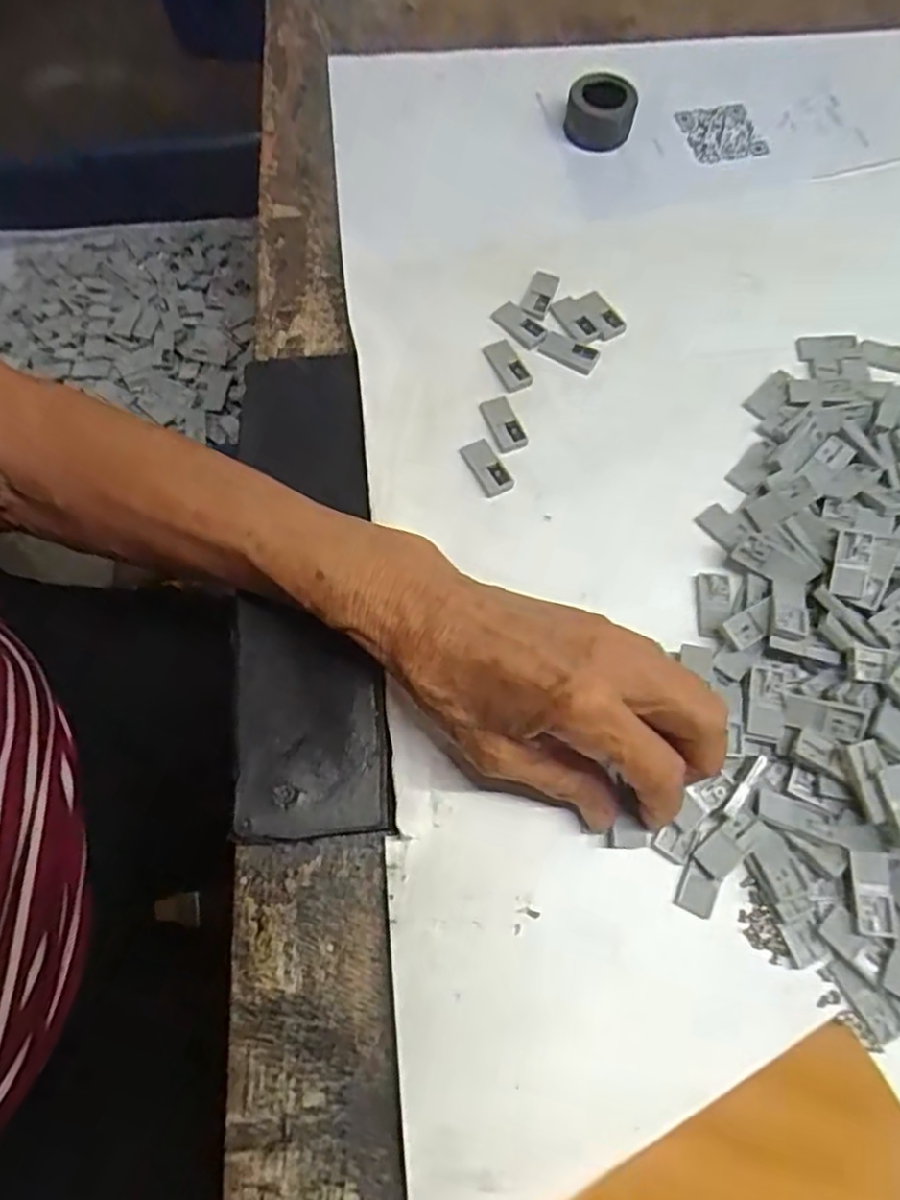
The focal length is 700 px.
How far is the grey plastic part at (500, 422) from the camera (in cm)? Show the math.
Endpoints: (491, 399), (516, 450)
Physical size ≈ 2.6 cm
Size in pixels = √((516 - 491)² + (450 - 399)²) = 57 px
Depth = focal length · physical size / size in pixels = 700 · 2.6 / 57 = 31.9 cm
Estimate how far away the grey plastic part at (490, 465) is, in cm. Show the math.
Endpoints: (472, 442), (503, 493)
Physical size ≈ 2.7 cm
Size in pixels = √((503 - 472)² + (493 - 442)²) = 60 px
Depth = focal length · physical size / size in pixels = 700 · 2.7 / 60 = 31.5 cm
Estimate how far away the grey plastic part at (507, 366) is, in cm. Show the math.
Endpoints: (493, 343), (522, 389)
Physical size ≈ 2.7 cm
Size in pixels = √((522 - 493)² + (389 - 343)²) = 54 px
Depth = focal length · physical size / size in pixels = 700 · 2.7 / 54 = 35.0 cm
